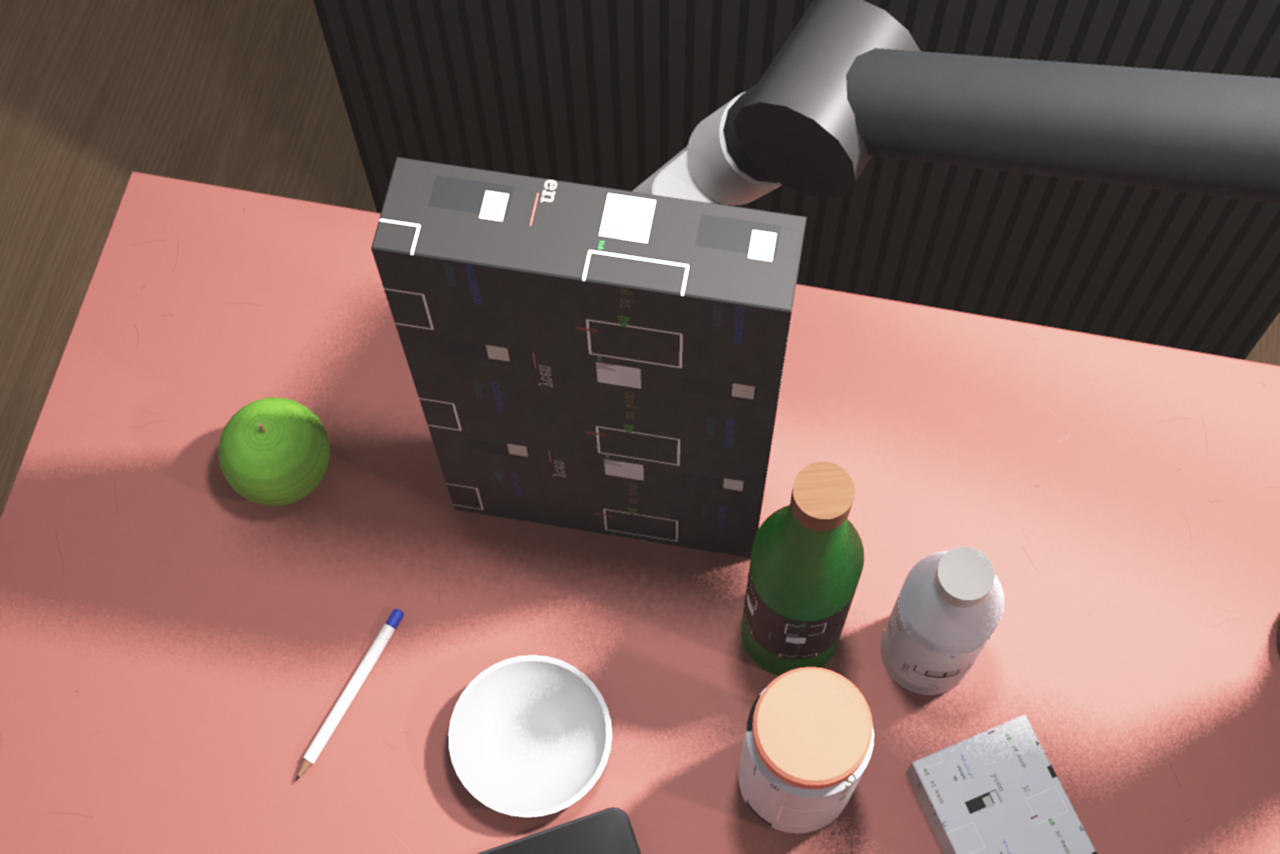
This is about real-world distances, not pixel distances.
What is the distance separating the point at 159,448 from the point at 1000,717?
553 millimetres

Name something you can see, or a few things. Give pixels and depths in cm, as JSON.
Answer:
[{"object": "bottle", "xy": [942, 620], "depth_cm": 89.2}]

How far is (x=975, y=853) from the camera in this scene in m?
0.926

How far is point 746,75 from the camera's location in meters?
1.467

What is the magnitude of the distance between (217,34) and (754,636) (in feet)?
5.311

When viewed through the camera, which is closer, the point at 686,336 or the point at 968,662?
the point at 686,336

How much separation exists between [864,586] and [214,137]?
1.475 meters

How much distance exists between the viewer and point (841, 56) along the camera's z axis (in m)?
0.756

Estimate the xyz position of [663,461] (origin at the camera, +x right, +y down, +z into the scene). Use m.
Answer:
(0.013, 0.019, 0.911)

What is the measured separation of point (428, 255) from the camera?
2.434ft

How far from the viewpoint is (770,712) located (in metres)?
0.858

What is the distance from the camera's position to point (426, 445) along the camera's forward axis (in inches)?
41.85

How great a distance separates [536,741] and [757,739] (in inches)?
6.99

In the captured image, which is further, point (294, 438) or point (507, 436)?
point (294, 438)

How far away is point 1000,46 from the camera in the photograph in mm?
1362

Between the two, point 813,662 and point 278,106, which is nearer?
point 813,662

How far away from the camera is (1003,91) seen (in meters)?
0.707

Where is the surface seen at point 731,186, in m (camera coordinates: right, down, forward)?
(0.048, -0.125, 0.862)
